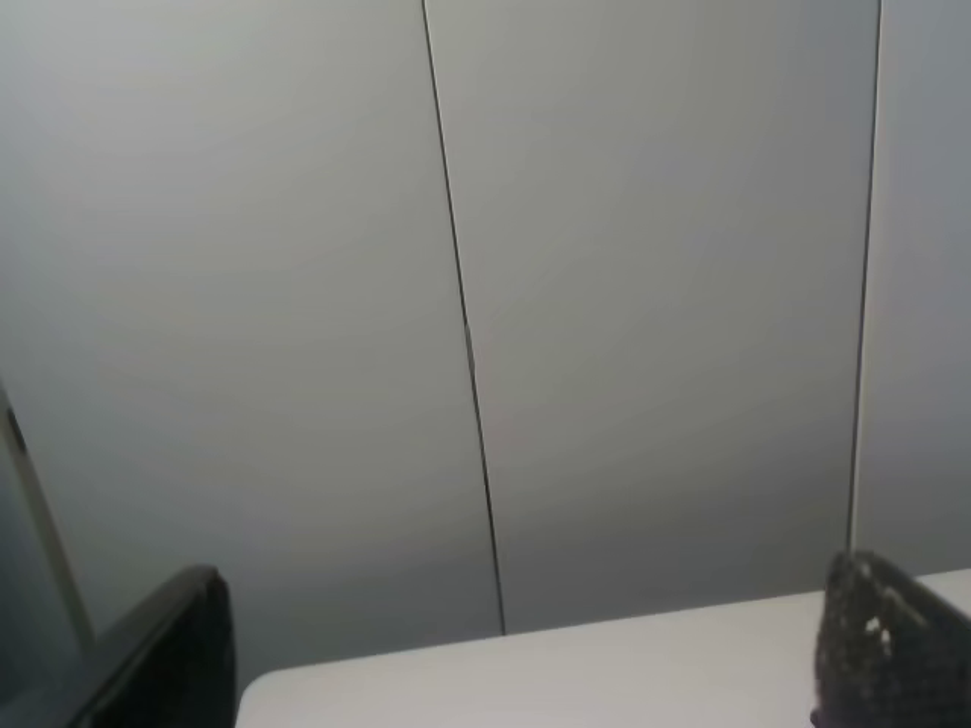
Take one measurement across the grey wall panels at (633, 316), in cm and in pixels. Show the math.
True size ≈ 36.2 cm
Edge pixels: (469, 316), (857, 316)
Size in pixels = 857 - 469 = 388 px
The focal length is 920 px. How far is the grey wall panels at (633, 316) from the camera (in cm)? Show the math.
Depth = focal length * true size / size in pixels = 920 * 36.2 / 388 = 85.8 cm
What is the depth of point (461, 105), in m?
0.753
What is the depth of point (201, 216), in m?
0.771
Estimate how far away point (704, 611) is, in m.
0.848
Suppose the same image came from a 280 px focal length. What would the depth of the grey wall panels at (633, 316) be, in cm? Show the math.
Depth = focal length * true size / size in pixels = 280 * 36.2 / 388 = 26.1 cm
